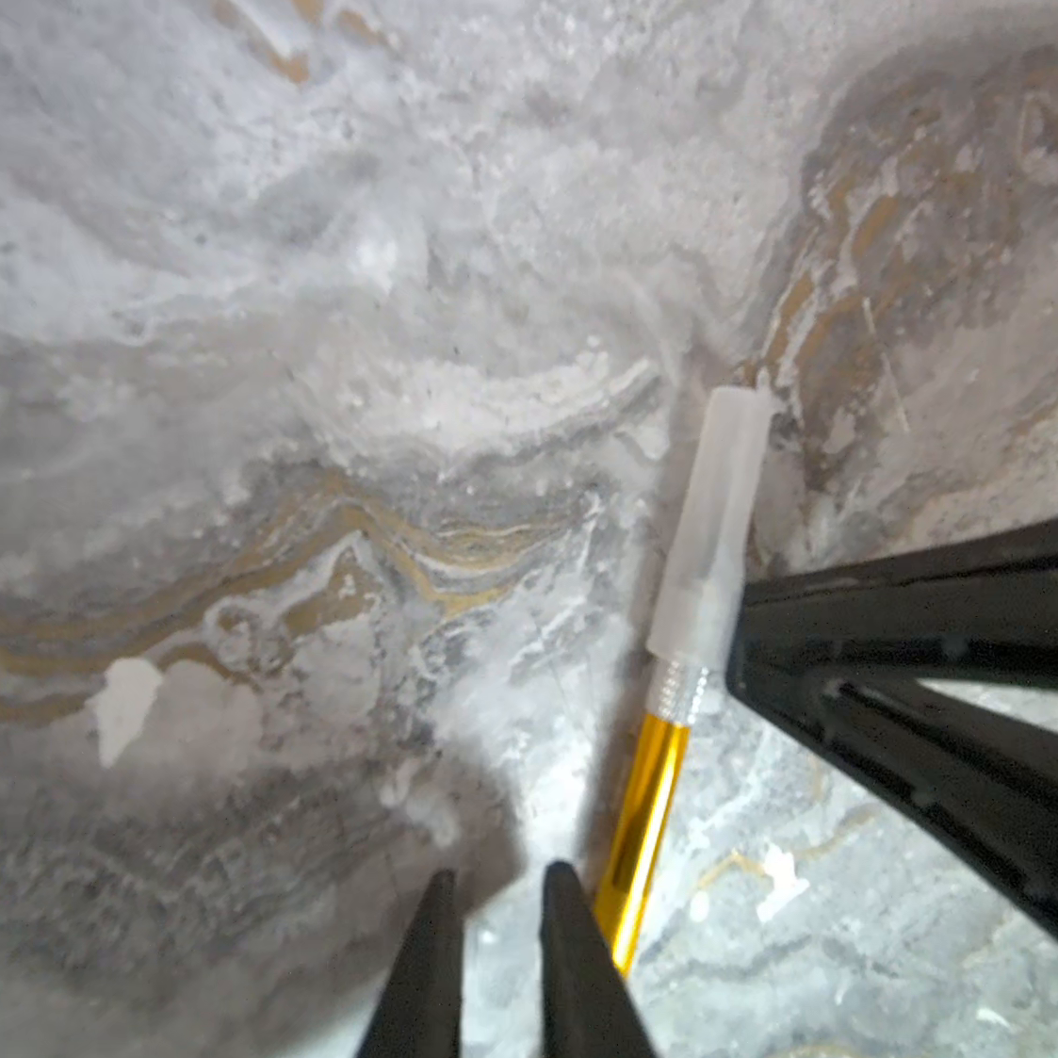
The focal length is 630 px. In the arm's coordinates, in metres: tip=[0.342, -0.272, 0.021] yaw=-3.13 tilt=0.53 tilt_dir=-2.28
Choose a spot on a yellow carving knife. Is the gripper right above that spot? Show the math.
Yellow carving knife: at (642, 837)
Where the gripper would land: (493, 874)
Gap right in the picture ≈ 0.024 m
Gap up in the picture ≈ 0.004 m
Picture right, in the arm's axes = (cos(yaw), sin(yaw)) = (cos(-3.13), sin(-3.13)) = (-1.000, -0.012)
Picture up, in the arm's axes = (-sin(yaw), cos(yaw)) = (0.012, -1.000)
Move = gap right × picture right + gap up × picture up = 0.024 × (-1.000, -0.012) + 0.004 × (0.012, -1.000) = (-0.024, -0.004) m
Goal = tip + move = (0.342, -0.272) + (-0.024, -0.004) = (0.318, -0.276) m
Length of the move = √((-0.024)² + (-0.004)²) = 0.024 m
Lined up (within 0.02 m)? 0.024 ≥ 0.02, so no
